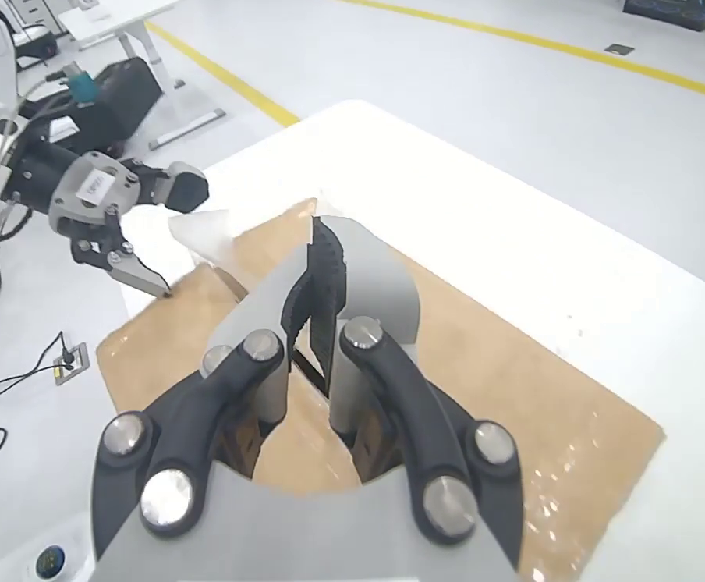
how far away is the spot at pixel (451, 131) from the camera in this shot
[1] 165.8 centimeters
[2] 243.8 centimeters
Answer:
[1] 165.8 centimeters
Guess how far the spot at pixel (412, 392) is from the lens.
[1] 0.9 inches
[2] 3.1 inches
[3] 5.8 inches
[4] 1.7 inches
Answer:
[2] 3.1 inches
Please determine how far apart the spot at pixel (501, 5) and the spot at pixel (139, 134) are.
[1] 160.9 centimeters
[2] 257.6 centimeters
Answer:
[2] 257.6 centimeters
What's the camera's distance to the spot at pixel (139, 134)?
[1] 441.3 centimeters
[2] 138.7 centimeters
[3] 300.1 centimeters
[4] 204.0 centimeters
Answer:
[4] 204.0 centimeters
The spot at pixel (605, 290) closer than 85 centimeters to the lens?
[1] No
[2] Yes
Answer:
[2] Yes
